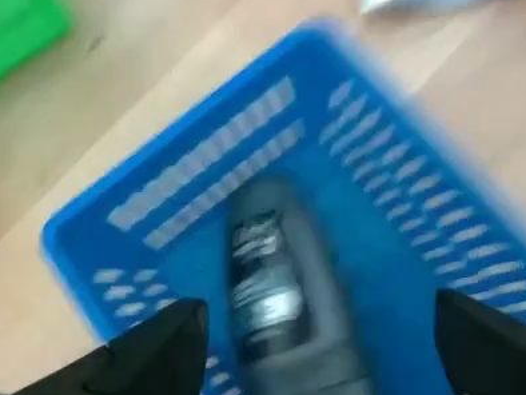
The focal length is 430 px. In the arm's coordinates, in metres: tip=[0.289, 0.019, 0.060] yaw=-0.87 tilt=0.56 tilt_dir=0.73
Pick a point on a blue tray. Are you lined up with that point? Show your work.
Blue tray: pixel (434, 238)
Spot straight below the gripper: (312, 308)
Offset right in the picture ≈ 0.046 m
Offset up in the picture ≈ 0.025 m
Picture right, in the arm's axes = (cos(yaw), sin(yaw)) = (cos(-0.87), sin(-0.87)) = (0.645, -0.764)
Picture up, in the arm's axes = (-sin(yaw), cos(yaw)) = (0.764, 0.645)
Move = offset right * picture right + offset up * picture up = 0.046 * (0.645, -0.764) + 0.025 * (0.764, 0.645) = (0.049, -0.019) m
New position = tip + move = (0.289, 0.019) + (0.049, -0.019) = (0.338, 0.000) m
Distance to move = sqrt(0.049^2 + (-0.019)^2) = 0.053 m
Lined up (within 0.02 m)? 0.053 >= 0.02, so no
